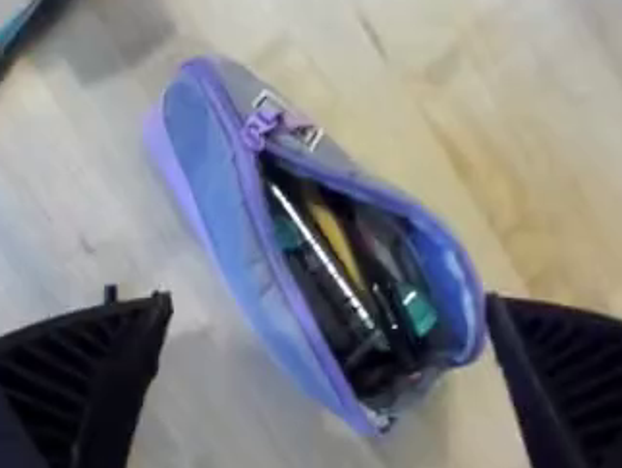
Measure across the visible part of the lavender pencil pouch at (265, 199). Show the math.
Real size ≈ 20.9 cm
Endpoints: (163, 96), (440, 374)
Apparent size = sqrt((440 - 163)^2 + (374 - 96)^2) = 392 px
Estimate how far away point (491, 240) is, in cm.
44.4
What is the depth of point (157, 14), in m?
0.411
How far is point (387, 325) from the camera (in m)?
0.394
